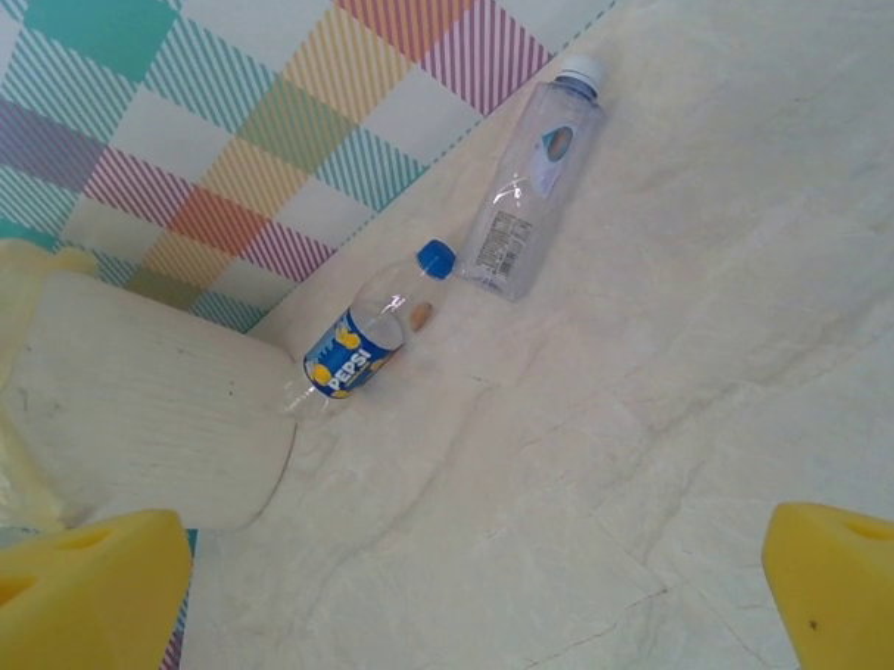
- When swapping the blue cap at pixel 436,258 and the white cap at pixel 583,69, which object travels toward the left of the frame: the blue cap at pixel 436,258 or the white cap at pixel 583,69?
= the white cap
- If the blue cap at pixel 436,258 and the white cap at pixel 583,69 were packed in a box in reverse order from how the photo shows them, which side would the blue cap at pixel 436,258 be on, left or right?
= right
- With y measured upward from the image's bottom edge, which of the blue cap at pixel 436,258 or the white cap at pixel 583,69 comes first when sorting by y descending?
= the white cap
